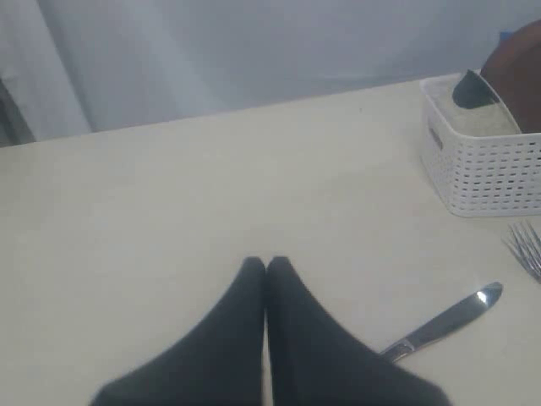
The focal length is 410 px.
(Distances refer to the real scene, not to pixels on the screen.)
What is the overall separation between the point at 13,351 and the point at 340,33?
605 mm

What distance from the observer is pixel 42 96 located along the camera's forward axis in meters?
0.675

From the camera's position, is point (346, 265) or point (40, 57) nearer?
point (346, 265)

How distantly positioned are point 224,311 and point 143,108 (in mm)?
674

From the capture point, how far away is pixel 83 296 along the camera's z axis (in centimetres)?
36.6

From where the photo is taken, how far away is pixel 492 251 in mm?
358

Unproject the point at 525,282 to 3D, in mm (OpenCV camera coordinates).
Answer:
(201, 77, 330)

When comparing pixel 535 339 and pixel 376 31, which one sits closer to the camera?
pixel 535 339

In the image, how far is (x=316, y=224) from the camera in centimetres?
41.1

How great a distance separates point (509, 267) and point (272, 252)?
19.7 centimetres

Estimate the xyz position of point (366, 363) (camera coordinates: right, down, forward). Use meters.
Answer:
(0.015, 0.027, 0.063)

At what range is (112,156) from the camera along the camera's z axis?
57.4cm

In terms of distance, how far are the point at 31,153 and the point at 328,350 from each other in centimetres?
64.6

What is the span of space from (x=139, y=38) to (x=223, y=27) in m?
0.130

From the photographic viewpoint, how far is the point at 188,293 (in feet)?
1.165

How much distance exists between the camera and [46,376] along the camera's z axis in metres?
0.304

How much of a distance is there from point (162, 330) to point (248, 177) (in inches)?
8.49

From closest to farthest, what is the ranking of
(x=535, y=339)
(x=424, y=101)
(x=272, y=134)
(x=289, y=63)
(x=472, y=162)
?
1. (x=535, y=339)
2. (x=472, y=162)
3. (x=424, y=101)
4. (x=272, y=134)
5. (x=289, y=63)

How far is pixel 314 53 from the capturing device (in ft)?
2.280

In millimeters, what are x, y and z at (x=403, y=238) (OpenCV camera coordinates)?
(124, 49, 384)

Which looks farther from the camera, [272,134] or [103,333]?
[272,134]

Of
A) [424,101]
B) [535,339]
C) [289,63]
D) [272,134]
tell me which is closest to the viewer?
[535,339]

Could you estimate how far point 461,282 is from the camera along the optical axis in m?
0.335
